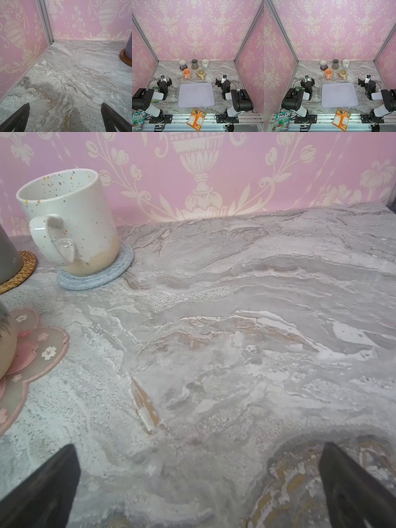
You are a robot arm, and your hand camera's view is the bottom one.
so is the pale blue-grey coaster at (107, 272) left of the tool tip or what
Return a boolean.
true

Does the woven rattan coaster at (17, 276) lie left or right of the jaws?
left

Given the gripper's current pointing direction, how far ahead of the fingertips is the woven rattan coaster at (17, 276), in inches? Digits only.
10.6

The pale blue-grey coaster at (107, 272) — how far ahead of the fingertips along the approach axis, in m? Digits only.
0.246

